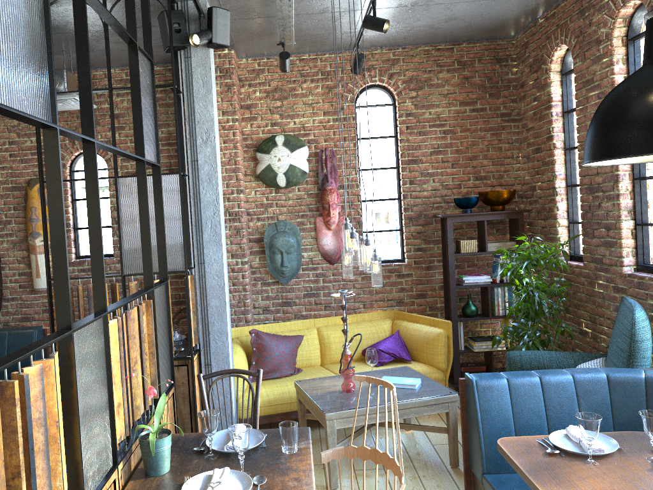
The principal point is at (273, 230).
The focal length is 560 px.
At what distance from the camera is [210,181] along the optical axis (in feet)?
13.2

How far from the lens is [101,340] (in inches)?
83.9

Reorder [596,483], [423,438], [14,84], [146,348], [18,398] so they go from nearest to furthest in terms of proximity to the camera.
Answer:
[18,398]
[14,84]
[596,483]
[146,348]
[423,438]

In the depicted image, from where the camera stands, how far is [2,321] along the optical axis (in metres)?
5.66

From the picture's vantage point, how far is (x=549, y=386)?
2.95m

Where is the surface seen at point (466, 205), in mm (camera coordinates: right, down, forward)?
(1758, -225, 5111)

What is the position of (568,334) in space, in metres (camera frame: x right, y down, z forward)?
(2.46, 0.87, 4.67)

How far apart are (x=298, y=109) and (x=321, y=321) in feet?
6.77

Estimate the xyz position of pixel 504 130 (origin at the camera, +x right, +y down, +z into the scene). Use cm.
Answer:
(223, -97, 543)

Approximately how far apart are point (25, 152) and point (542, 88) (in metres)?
4.89

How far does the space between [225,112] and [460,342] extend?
304cm

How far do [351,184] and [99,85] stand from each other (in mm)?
2674

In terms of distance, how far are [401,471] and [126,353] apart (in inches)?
49.9

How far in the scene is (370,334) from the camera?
525 centimetres

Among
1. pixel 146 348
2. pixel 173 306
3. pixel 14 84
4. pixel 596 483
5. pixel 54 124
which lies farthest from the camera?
pixel 173 306

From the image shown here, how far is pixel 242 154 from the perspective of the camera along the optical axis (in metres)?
5.41

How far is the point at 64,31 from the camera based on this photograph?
14.6ft

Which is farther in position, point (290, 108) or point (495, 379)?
point (290, 108)

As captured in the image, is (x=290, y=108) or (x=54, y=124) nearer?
(x=54, y=124)

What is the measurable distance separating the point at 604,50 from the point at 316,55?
8.18ft

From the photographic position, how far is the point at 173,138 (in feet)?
18.2

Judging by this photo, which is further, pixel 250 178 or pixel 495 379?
pixel 250 178

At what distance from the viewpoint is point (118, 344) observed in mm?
2323
